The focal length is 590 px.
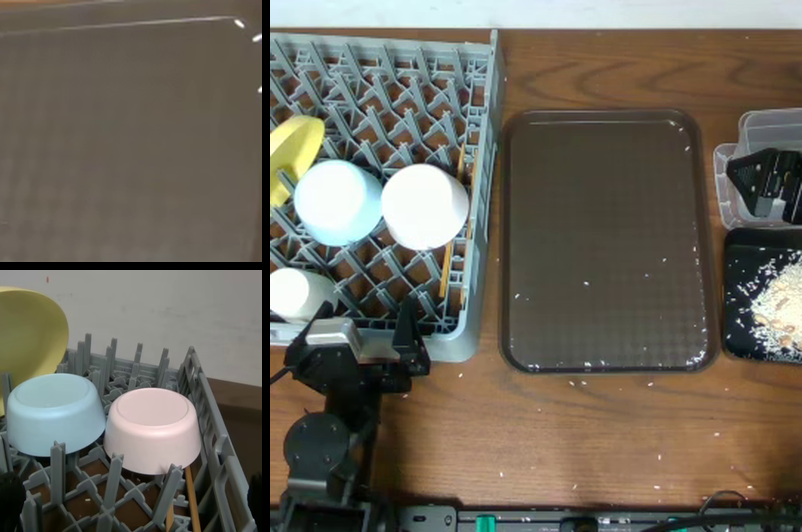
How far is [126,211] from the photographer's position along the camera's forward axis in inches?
14.01

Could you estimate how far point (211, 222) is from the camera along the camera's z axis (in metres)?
0.34

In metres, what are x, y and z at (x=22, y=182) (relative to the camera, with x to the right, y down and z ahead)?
(-0.073, 0.035, 0.390)

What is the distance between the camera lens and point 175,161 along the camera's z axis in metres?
0.36

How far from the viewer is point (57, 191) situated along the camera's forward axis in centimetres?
37.8

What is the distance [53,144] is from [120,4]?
0.11 meters

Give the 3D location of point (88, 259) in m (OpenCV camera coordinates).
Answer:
(-0.026, 0.078, 0.353)

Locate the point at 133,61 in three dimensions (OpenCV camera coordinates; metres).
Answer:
(0.001, -0.045, 0.395)

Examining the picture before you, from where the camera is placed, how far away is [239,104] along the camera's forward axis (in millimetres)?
358

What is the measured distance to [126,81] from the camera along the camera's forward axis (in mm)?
391

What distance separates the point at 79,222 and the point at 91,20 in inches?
5.67

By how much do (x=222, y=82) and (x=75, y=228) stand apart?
0.12 m

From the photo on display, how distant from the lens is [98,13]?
419 mm

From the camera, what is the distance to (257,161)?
0.34 meters

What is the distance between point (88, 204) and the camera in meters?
0.37
